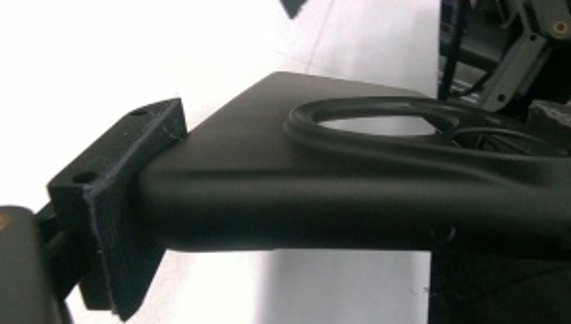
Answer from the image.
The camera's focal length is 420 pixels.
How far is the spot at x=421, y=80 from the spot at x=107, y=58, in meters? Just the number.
0.240
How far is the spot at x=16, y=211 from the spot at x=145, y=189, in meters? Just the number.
0.021
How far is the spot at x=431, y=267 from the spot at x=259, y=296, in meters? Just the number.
0.106
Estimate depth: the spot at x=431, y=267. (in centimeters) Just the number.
24.7
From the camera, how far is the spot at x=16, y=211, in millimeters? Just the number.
77
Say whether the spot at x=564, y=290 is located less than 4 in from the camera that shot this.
no
